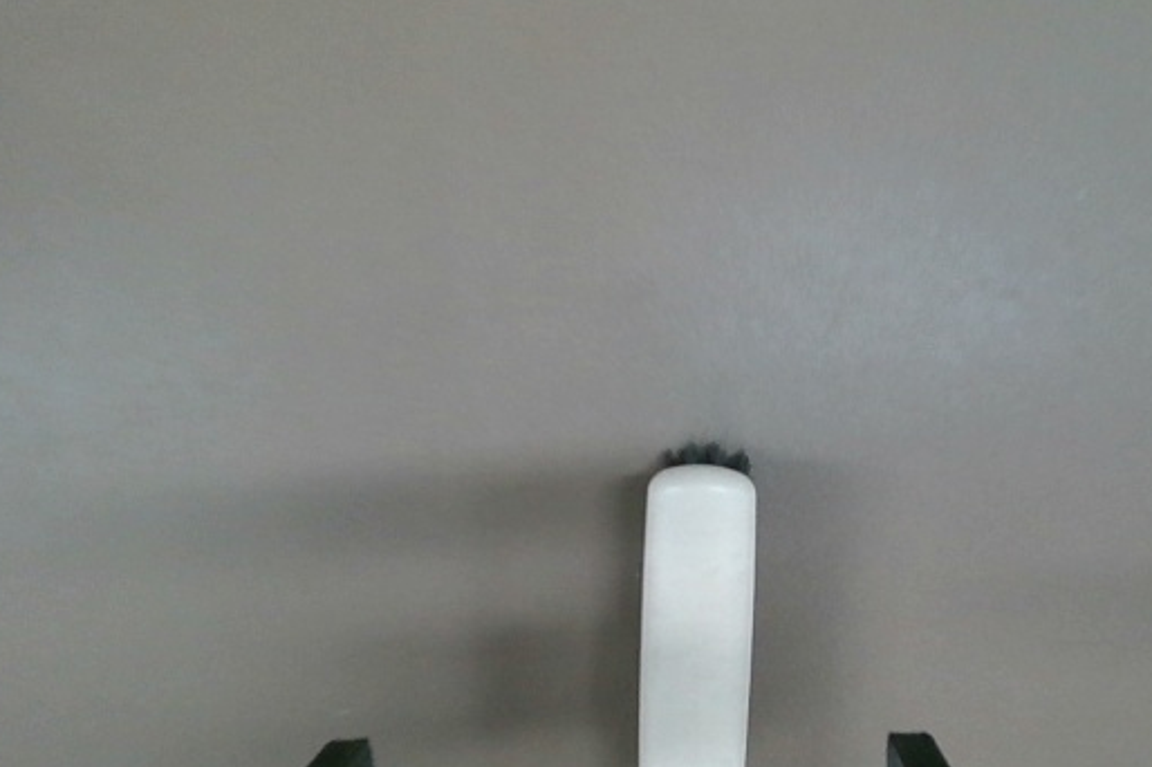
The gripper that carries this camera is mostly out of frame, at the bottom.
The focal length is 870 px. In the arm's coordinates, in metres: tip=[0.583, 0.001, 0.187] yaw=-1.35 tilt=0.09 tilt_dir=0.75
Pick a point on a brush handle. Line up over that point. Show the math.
Brush handle: at (695, 653)
Spot straight below the gripper: (672, 593)
Gap right in the picture ≈ 0.008 m
Gap up in the picture ≈ -0.020 m
Picture right, in the arm's axes = (cos(yaw), sin(yaw)) = (cos(-1.35), sin(-1.35)) = (0.219, -0.976)
Picture up, in the arm's axes = (-sin(yaw), cos(yaw)) = (0.976, 0.219)
Move = gap right * picture right + gap up * picture up = 0.008 * (0.219, -0.976) + (-0.020) * (0.976, 0.219) = (-0.018, -0.012) m
Target = tip + move = (0.583, 0.001) + (-0.018, -0.012) = (0.565, -0.011) m
Length of the move = sqrt((-0.018)^2 + (-0.012)^2) = 0.022 m
Lined up before the move (within 0.02 m)? 0.022 >= 0.02, so no
